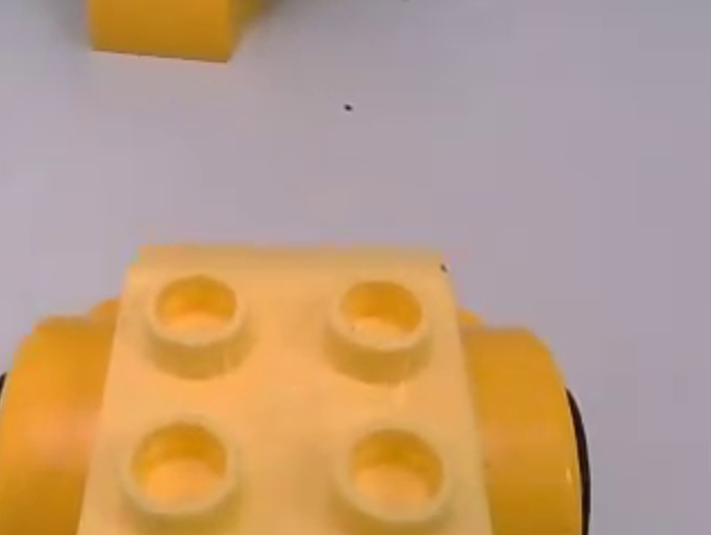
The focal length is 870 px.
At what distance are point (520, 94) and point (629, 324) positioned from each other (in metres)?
0.056

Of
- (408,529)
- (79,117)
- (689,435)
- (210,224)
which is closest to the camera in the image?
(408,529)

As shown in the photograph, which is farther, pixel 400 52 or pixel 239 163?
pixel 400 52

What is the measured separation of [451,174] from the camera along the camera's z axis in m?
0.157

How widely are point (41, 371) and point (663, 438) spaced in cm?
8.3

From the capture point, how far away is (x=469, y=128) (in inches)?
6.51

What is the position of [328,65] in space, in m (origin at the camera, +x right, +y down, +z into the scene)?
(-0.006, -0.041, 0.180)

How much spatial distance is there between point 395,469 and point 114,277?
8.3cm

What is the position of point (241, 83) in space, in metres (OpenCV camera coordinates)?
(-0.023, -0.037, 0.177)

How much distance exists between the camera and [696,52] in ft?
0.587

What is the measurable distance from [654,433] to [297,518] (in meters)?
0.069

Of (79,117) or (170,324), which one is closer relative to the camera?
(170,324)

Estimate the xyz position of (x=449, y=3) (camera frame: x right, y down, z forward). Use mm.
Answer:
(20, -57, 193)

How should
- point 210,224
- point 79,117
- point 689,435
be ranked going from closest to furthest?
point 689,435, point 210,224, point 79,117

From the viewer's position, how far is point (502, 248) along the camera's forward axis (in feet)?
0.477

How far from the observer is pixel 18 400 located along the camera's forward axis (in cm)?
7.9

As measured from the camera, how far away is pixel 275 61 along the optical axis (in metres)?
0.182

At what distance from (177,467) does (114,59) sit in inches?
5.24

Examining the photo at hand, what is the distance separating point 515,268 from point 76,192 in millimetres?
79

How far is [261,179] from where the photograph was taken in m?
0.158

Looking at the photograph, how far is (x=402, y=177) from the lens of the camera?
15.7cm

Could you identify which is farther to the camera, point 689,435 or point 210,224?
point 210,224

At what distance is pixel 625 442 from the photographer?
0.397ft
